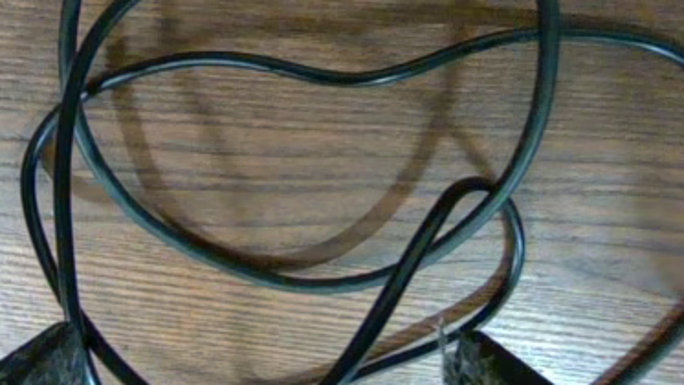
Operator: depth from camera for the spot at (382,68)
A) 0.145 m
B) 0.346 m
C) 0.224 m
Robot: A
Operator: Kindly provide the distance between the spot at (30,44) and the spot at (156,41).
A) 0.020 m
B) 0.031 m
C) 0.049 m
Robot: B
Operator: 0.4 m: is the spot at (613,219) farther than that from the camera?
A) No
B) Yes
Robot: A
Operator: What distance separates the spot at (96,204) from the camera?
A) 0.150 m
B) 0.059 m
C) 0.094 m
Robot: A
